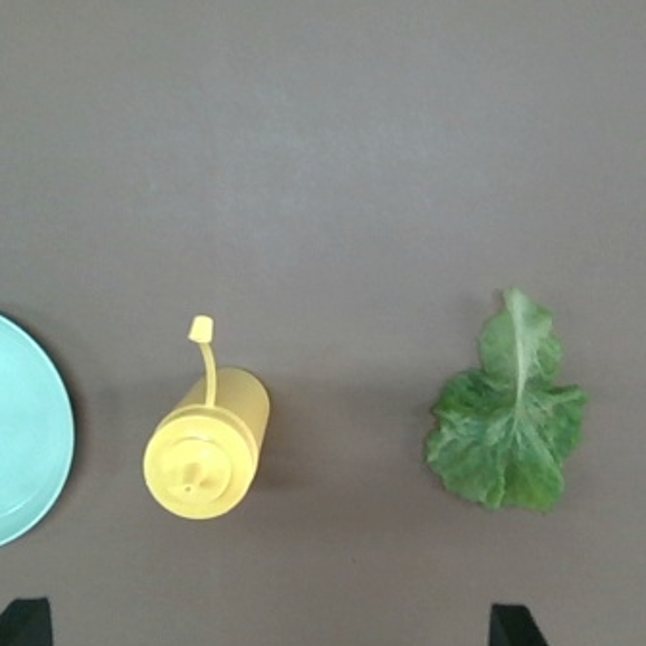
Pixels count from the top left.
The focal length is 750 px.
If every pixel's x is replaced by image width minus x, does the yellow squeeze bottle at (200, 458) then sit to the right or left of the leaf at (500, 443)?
right
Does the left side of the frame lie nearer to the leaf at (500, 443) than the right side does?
no
